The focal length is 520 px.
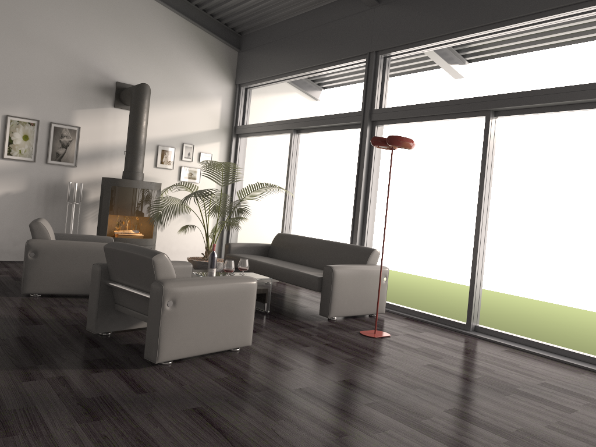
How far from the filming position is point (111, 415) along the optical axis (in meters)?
2.50

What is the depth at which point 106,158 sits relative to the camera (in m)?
7.62

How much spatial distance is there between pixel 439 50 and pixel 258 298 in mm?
4347

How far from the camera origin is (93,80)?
24.4ft

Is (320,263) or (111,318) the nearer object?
(111,318)

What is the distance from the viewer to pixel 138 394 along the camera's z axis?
9.15ft

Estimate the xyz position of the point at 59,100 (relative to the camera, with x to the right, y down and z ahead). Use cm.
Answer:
(-332, -143, 718)

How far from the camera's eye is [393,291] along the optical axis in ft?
24.2

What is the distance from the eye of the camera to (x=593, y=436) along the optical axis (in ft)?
9.20

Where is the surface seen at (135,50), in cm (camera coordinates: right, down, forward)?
(-246, -231, 779)

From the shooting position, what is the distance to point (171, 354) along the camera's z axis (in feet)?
10.8

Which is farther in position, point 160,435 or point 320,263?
point 320,263

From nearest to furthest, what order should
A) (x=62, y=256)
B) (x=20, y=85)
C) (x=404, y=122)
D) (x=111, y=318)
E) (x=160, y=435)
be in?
(x=160, y=435) < (x=111, y=318) < (x=62, y=256) < (x=404, y=122) < (x=20, y=85)

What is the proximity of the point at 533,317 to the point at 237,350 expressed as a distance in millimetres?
4247

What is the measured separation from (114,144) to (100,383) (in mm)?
5392

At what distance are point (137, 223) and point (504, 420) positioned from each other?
5.94m

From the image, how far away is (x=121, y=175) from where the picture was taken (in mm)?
7765

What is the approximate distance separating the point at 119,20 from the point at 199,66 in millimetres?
1407

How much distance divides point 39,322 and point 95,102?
4.29 meters

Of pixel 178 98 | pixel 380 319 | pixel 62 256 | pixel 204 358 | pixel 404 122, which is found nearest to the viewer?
pixel 204 358

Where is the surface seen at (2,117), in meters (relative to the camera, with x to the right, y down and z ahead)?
(-3.88, -1.12, 6.77)

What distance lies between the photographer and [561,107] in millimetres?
4641

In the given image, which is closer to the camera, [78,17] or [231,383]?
[231,383]
